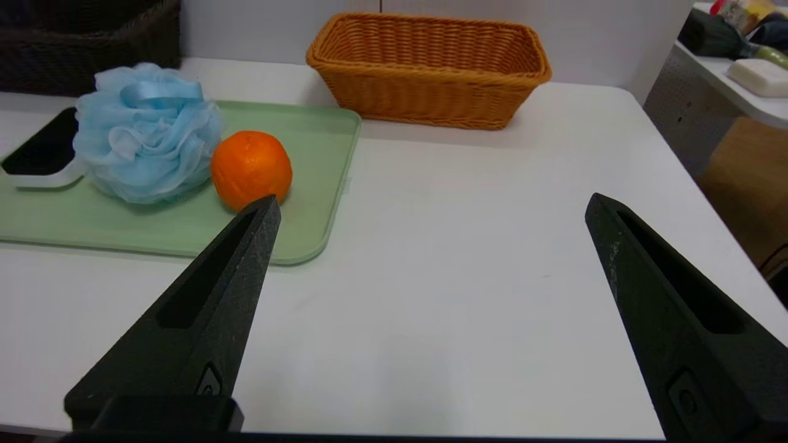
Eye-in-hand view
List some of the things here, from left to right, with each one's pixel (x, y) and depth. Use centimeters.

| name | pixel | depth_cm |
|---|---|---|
| dark brown wicker basket | [47, 47] | 47.3 |
| orange fruit | [247, 167] | 35.2 |
| green tray | [319, 143] | 49.2 |
| brown wicker basket | [430, 71] | 45.3 |
| white soap bar | [764, 78] | 61.8 |

